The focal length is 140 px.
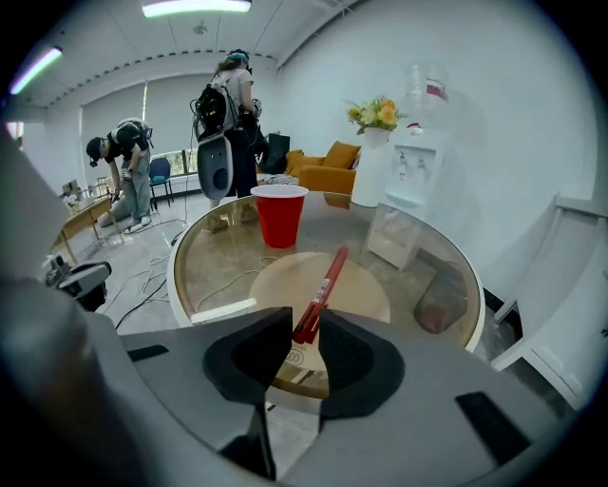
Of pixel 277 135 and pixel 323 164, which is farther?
pixel 277 135

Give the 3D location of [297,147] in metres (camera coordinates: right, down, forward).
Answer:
(-0.132, -1.503, 2.156)

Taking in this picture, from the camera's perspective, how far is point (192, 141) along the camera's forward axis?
2135mm

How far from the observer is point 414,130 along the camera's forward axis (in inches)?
21.91

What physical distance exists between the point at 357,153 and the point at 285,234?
1368 mm

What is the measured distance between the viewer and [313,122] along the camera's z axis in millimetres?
1665

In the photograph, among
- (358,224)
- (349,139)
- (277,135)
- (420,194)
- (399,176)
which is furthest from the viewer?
(277,135)

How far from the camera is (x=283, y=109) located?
226.0 centimetres

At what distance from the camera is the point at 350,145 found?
120.1 cm

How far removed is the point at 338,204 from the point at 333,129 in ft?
5.003

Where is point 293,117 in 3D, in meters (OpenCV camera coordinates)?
(-0.220, -2.099, 2.060)

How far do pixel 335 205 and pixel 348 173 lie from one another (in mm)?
836

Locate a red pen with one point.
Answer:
(324, 284)

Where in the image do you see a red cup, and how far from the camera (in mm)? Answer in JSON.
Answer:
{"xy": [279, 217], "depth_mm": 180}

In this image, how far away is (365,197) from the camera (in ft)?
1.409

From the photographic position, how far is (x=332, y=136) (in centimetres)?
146.8

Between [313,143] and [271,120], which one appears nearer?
[313,143]

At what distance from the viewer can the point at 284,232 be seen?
199 mm

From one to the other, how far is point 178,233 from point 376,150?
63.08 inches
